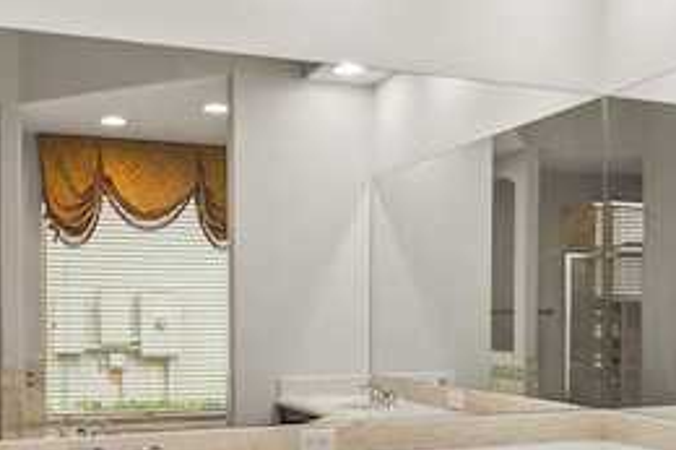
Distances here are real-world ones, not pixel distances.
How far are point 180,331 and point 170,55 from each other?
0.77 meters

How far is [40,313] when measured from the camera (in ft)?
7.11

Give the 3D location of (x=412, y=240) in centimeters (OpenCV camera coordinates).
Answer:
(23, 6, 270)

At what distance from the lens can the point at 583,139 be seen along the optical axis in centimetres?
293

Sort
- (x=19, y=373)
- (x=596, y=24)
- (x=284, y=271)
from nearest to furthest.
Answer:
1. (x=19, y=373)
2. (x=284, y=271)
3. (x=596, y=24)

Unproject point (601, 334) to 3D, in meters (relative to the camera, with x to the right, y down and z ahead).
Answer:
(0.87, 0.37, 2.80)

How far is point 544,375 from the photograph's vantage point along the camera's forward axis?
2788mm

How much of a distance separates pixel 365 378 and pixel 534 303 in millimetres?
650

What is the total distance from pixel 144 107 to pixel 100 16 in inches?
10.5

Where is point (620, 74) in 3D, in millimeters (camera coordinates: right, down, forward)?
(937, -488, 2955)

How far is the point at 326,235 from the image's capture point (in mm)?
2557

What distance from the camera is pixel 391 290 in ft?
8.70

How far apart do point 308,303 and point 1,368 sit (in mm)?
899

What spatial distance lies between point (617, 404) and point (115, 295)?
1671 mm

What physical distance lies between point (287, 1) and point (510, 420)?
4.90 ft

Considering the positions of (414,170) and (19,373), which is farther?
(414,170)

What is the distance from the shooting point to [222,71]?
2.47 metres

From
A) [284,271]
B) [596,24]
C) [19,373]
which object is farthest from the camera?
[596,24]

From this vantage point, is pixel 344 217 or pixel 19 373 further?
pixel 344 217

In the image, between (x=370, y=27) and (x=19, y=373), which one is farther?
(x=370, y=27)

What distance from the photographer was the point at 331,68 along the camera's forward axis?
2619 mm

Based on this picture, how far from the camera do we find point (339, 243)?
2.57 meters

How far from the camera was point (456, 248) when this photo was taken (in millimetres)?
2772
